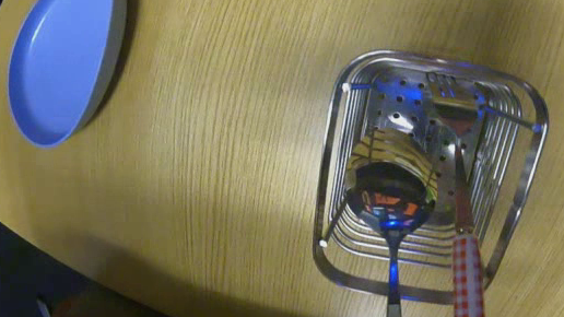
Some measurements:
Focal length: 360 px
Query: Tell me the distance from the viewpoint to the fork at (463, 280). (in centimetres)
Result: ~12.3 cm
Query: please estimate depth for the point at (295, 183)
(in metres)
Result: ~0.248 m
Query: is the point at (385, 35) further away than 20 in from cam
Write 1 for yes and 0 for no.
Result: 0
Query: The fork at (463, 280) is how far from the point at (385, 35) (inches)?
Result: ~6.5 in
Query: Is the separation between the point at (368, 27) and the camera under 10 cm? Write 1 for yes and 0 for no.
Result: 0
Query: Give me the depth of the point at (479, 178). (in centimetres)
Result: ~18.9 cm
